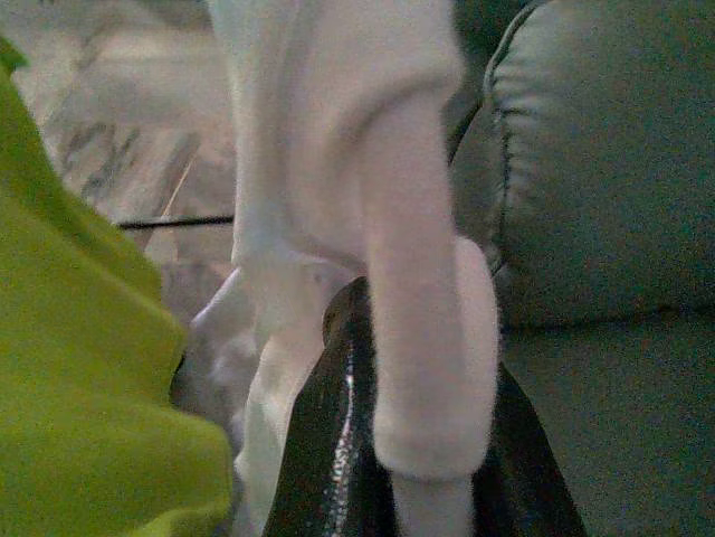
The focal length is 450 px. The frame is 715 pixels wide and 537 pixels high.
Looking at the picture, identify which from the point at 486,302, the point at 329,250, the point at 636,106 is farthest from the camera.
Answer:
the point at 636,106

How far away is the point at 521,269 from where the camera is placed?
0.32m

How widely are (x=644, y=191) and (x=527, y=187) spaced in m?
0.07

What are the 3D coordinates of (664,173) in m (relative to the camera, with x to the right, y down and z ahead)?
(0.202, -0.059, 0.296)

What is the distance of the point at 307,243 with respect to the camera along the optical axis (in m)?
0.10

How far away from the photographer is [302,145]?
0.07 metres

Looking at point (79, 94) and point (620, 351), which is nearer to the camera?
point (620, 351)

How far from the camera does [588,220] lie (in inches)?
11.71

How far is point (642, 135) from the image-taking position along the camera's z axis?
294 mm

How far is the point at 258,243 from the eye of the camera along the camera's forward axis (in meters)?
0.11

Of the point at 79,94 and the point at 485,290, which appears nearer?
the point at 485,290

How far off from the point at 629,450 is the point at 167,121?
100.9 centimetres

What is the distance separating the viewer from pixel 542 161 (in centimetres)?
30.0

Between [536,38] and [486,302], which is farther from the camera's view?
[536,38]

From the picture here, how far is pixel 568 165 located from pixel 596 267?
74 mm

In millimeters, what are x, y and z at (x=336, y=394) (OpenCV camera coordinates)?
(-3, 19, 64)

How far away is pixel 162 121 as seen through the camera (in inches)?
39.00

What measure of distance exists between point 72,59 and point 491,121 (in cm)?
110.6

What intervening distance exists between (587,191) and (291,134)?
0.903 ft

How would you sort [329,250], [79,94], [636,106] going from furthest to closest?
[79,94] > [636,106] > [329,250]

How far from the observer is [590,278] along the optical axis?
0.31 m

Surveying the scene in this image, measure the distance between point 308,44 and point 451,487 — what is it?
6.1 cm

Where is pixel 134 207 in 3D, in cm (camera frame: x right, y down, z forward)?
(-44.4, -11.1, 90.3)
